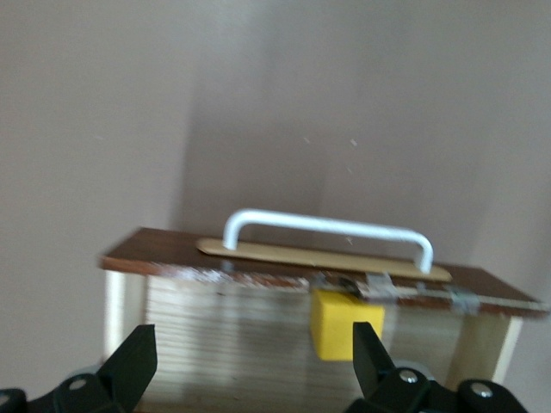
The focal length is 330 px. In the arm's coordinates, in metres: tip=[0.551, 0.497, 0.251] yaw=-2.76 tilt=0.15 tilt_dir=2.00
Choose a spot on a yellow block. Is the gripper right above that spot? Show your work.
Yellow block: at (336, 310)
Spot straight below the gripper: (260, 261)
Error right in the image ≈ 0.054 m
Error up in the image ≈ -0.035 m
Image right, in the arm's axes = (cos(yaw), sin(yaw)) = (cos(-2.76), sin(-2.76)) = (-0.928, -0.372)
Image up, in the arm's axes = (-sin(yaw), cos(yaw)) = (0.372, -0.928)
Move = error right × image right + error up × image up = 0.054 × (-0.928, -0.372) + (-0.035) × (0.372, -0.928) = (-0.063, 0.012) m
Goal = tip + move = (0.551, 0.497) + (-0.063, 0.012) = (0.488, 0.509) m
Distance to move = √((-0.063)² + 0.012²) = 0.064 m
Lined up (within 0.02 m)? 0.064 ≥ 0.02, so no
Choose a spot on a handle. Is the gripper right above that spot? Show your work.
Handle: at (245, 217)
Spot straight below the gripper: (260, 261)
Error right in the image ≈ -0.011 m
Error up in the image ≈ 0.027 m
Image right, in the arm's axes = (cos(yaw), sin(yaw)) = (cos(-2.76), sin(-2.76)) = (-0.928, -0.372)
Image up, in the arm's axes = (-sin(yaw), cos(yaw)) = (0.372, -0.928)
Move = error right × image right + error up × image up = -0.011 × (-0.928, -0.372) + 0.027 × (0.372, -0.928) = (0.020, -0.021) m
Goal = tip + move = (0.551, 0.497) + (0.020, -0.021) = (0.571, 0.476) m
Distance to move = √(0.020² + (-0.021)²) = 0.029 m
Lined up (within 0.02 m)? 0.029 ≥ 0.02, so no
